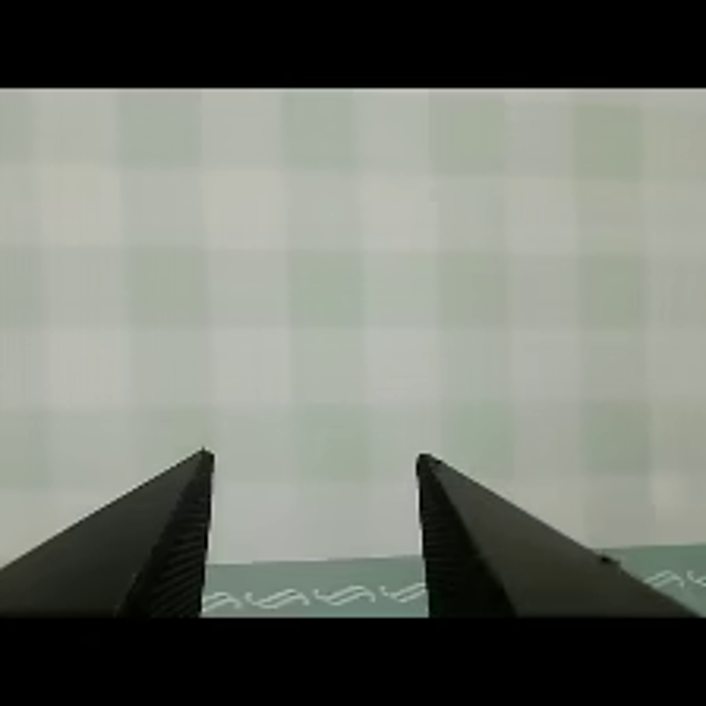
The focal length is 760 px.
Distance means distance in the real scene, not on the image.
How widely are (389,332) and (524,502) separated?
4.64 inches

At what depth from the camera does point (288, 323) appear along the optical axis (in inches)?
14.95

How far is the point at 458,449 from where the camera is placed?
39.8cm

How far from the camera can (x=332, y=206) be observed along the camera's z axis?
0.379 meters

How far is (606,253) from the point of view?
0.402 metres

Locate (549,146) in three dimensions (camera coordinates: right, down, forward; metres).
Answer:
(0.115, -0.114, 0.394)

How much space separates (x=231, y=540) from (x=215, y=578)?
2.0cm

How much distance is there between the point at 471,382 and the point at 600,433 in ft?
0.257

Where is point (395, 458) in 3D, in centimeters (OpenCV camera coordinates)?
(3.4, 4.8, 39.3)

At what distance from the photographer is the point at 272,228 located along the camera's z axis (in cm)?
37.5

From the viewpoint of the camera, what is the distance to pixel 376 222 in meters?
0.383

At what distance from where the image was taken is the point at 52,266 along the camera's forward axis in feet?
1.183

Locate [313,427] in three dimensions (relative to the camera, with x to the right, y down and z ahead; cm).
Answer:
(-0.8, 3.2, 38.6)

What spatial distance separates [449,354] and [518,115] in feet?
0.422

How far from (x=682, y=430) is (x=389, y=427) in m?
0.165

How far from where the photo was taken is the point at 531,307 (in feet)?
1.307

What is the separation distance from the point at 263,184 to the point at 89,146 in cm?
8.4

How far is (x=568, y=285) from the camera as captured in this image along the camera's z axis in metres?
0.400
